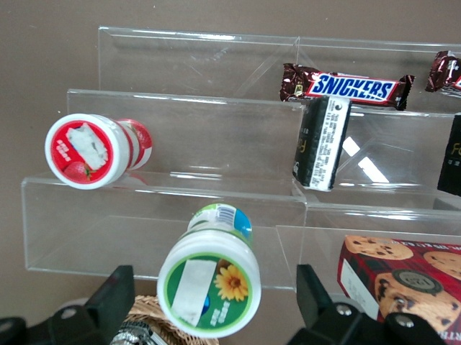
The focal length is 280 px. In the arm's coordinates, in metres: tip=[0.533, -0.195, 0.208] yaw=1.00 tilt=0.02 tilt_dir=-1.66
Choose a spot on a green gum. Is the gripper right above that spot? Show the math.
Green gum: at (209, 289)
Going straight down, the gripper lands at: (216, 267)
Offset right in the image ≈ -0.002 m
Offset up in the image ≈ -0.004 m
Image right, in the arm's axes = (cos(yaw), sin(yaw)) = (cos(1.00), sin(1.00)) = (0.540, 0.841)
Image up, in the arm's axes = (-sin(yaw), cos(yaw)) = (-0.841, 0.540)
Move = offset right * image right + offset up * image up = -0.002 * (0.540, 0.841) + (-0.004) * (-0.841, 0.540) = (0.002, -0.004) m
New position = tip + move = (0.533, -0.195) + (0.002, -0.004) = (0.535, -0.199) m
Length of the move = sqrt(0.002^2 + (-0.004)^2) = 0.004 m
Lined up (within 0.02 m)? 0.004 < 0.02, so yes
